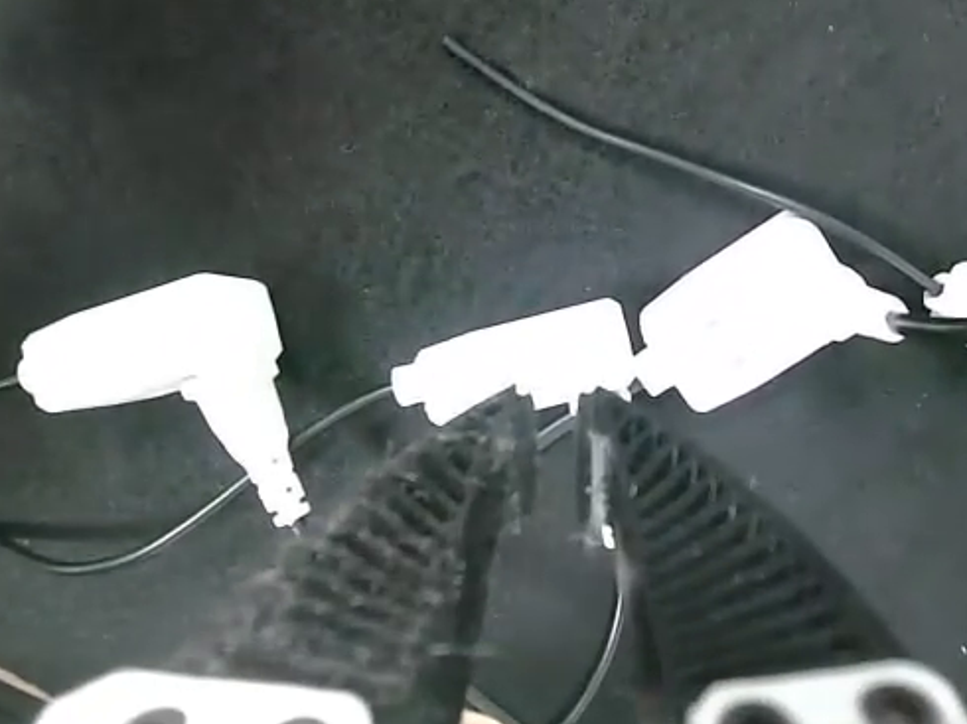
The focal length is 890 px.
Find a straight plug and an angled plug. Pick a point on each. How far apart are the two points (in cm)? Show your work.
Straight plug: pixel (512, 360), depth ~ 20.7 cm
Angled plug: pixel (156, 348), depth ~ 19.7 cm
Gap across the image ~ 7.7 cm
Depth gap = 20.7 - 19.7 = 1.0 cm
Total distance = sqrt(gap across the image**2 + depth gap**2) = sqrt(7.7**2 + 1.0**2) = 7.8 cm
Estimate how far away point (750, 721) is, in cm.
7.6
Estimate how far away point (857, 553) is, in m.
0.250
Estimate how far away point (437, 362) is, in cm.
21.0
